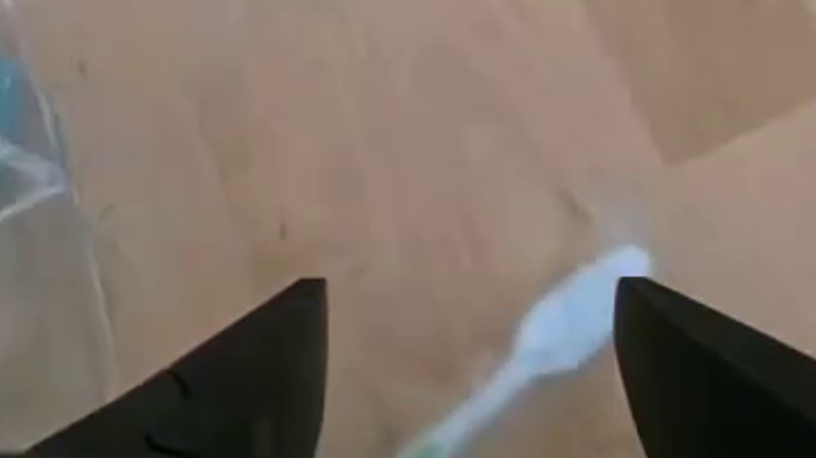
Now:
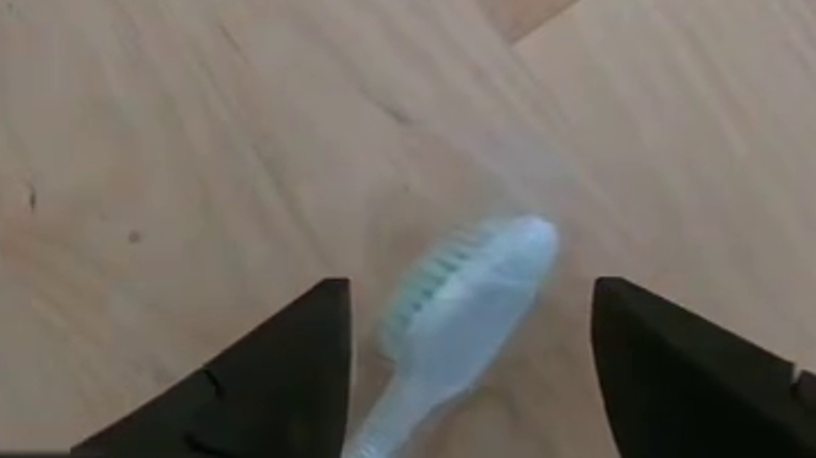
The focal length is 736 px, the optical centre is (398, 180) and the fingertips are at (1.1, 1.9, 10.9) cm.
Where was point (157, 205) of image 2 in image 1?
[379, 246]
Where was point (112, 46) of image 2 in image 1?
[358, 124]
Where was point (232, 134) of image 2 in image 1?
[442, 202]
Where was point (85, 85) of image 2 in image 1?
[335, 151]
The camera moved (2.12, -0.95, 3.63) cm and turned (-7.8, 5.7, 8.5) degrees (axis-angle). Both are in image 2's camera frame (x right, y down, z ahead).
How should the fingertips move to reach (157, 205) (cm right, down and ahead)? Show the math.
Same point in image 1: (379, 246)
Lens distortion: small
Without the rotation = (379, 246) rotated by (7.8, -5.7, -8.5) degrees = (308, 154)
Parallax in x = 308 − 157 = 151 px
Pixels from centre = 308 − 398 = -90 px
Depth = (focal length × move right − pixels from centre × move ahead) ÷ parallax = (736 × 2.12 − (-90) × 3.63) ÷ 151 = (1560.32 − (-326.7)) ÷ 151 = 1887.02 ÷ 151 = 12.5 cm
Right of the camera = (x − centre x) × depth ÷ focal length = (157 − 398) × 12.5 ÷ 736 = -4.1 cm
Down from the camera = (y − centre y) × depth ÷ focal length = (205 − 180) × 12.5 ÷ 736 = 0.4 cm
Offset = (right, down, depth) − fingertips = (-4.1, 0.4, 12.5) − (1.1, 1.9, 10.9) = (-5.2, -1.5, 1.6) cm
Is that point where the fingertips would close? no
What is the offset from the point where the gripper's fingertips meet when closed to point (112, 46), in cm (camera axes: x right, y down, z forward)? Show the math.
Same point in image 1: (358, 124)
Lens distortion: small
Without the rotation = (358, 124) rotated by (7.8, -5.7, -8.5) degrees = (267, 33)
Parallax in x = 267 − 112 = 155 px
Pixels from centre = 267 − 398 = -131 px
Depth = (focal length × move right − pixels from centre × move ahead) ÷ parallax = (736 × 2.12 − (-131) × 3.63) ÷ 155 = (1560.32 − (-475.53)) ÷ 155 = 2035.85 ÷ 155 = 13.1 cm
Right of the camera = (x − centre x) × depth ÷ focal length = (112 − 398) × 13.1 ÷ 736 = -5.1 cm
Down from the camera = (y − centre y) × depth ÷ focal length = (46 − 180) × 13.1 ÷ 736 = -2.4 cm
Offset = (right, down, depth) − fingertips = (-5.1, -2.4, 13.1) − (1.1, 1.9, 10.9) = (-6.2, -4.3, 2.2) cm
Is that point where the fingertips would close? no
